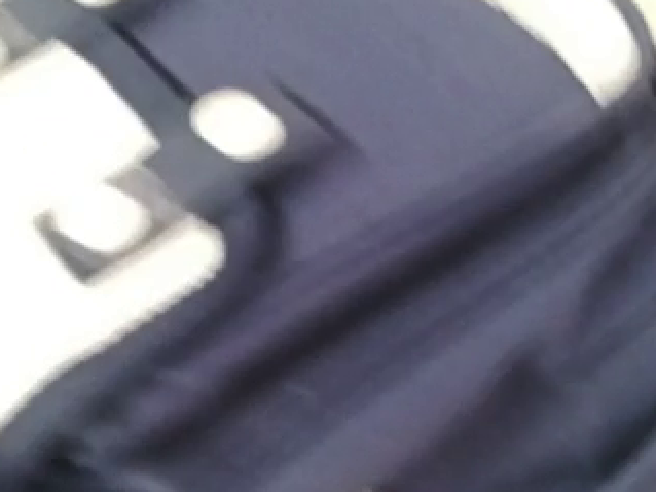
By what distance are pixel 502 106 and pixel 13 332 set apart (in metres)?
0.11

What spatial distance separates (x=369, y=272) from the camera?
0.20m

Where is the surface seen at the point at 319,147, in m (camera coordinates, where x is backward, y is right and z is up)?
(-0.209, -0.002, 0.020)

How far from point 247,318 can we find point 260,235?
16 millimetres

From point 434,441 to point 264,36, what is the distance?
0.10 meters

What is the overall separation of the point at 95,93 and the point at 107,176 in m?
0.02

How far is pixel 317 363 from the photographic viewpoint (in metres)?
0.20

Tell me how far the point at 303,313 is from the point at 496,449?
5.9 cm

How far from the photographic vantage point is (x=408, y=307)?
0.21 metres

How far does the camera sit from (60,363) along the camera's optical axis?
0.585 feet

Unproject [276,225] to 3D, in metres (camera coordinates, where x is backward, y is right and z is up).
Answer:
(-0.198, -0.010, 0.004)

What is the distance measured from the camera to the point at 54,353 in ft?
0.59

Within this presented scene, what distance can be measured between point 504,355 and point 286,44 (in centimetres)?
8.1

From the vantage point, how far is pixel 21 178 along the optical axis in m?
0.20

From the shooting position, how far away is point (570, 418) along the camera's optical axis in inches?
8.98

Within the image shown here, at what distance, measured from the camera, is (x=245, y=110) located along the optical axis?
0.21 meters

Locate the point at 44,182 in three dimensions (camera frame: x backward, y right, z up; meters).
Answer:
(-0.202, -0.056, 0.013)

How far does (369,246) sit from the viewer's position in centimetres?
19.8
